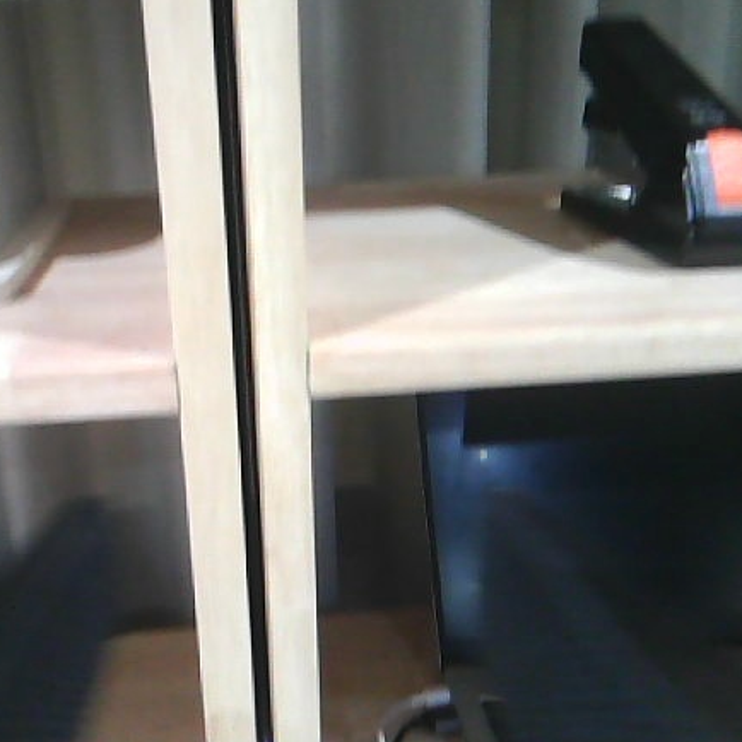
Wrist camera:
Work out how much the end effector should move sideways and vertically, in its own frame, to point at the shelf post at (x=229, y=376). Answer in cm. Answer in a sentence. The sideways and vertical offset from the gripper's axis to the shelf post at (x=229, y=376) is 1.8 centimetres left and 3.6 centimetres down.
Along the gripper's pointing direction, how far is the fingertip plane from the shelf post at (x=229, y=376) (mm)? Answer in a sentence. Measured along the approach axis, the fingertips are short of the shelf post at (x=229, y=376) by 140 millimetres.
